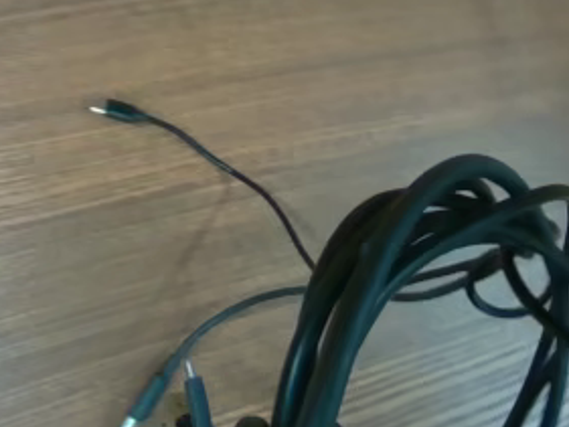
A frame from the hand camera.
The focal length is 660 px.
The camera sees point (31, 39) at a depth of 0.35 meters.
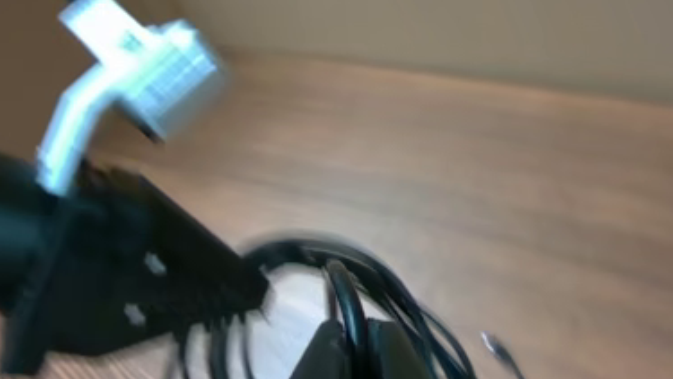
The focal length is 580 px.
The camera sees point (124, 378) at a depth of 0.62 meters.
